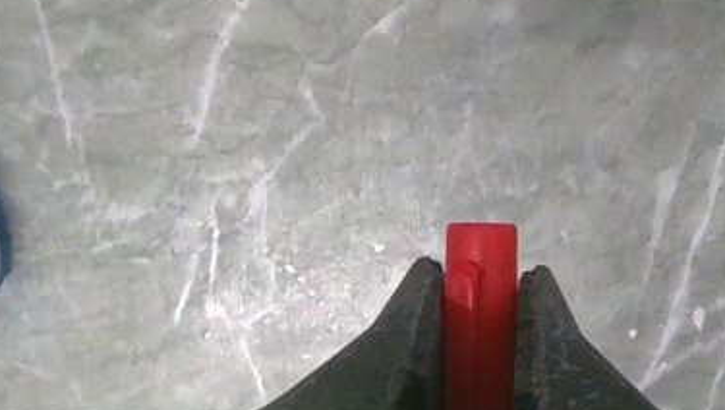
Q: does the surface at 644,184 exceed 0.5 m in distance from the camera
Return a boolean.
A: false
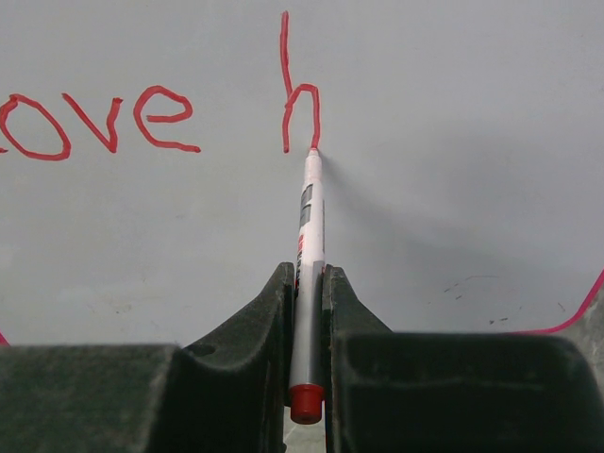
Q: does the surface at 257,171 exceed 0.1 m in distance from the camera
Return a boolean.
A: true
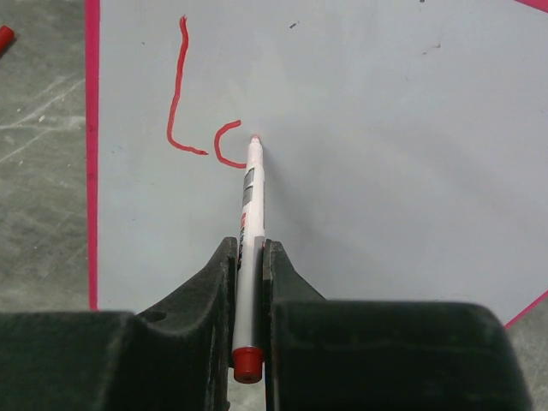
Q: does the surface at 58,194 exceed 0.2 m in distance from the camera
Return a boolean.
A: true
